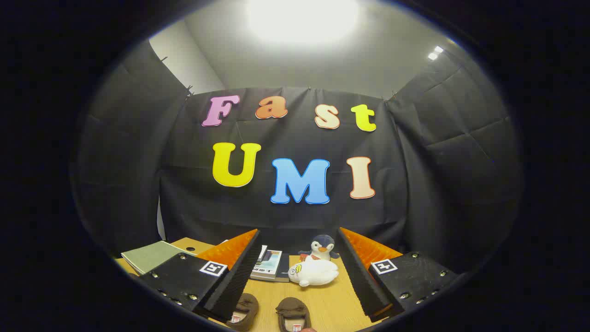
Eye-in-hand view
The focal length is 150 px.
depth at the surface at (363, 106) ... 1.049 metres
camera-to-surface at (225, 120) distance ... 0.993 metres
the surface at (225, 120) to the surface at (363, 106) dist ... 1.101 metres
